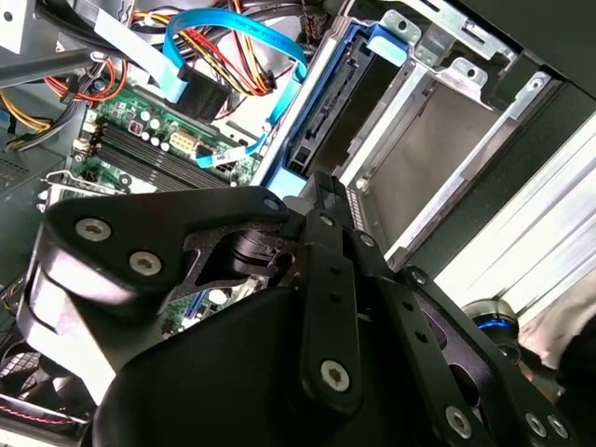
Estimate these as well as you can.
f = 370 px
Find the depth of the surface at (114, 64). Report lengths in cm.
The depth is 28.7cm.
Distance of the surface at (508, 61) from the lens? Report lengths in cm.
Estimated at 14.5cm.
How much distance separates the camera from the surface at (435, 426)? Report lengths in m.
Roughly 0.066m.
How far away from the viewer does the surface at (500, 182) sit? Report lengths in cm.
It's about 16.1cm away.
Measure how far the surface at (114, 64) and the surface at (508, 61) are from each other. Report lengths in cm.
~27.5cm
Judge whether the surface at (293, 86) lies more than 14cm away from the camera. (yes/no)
Yes
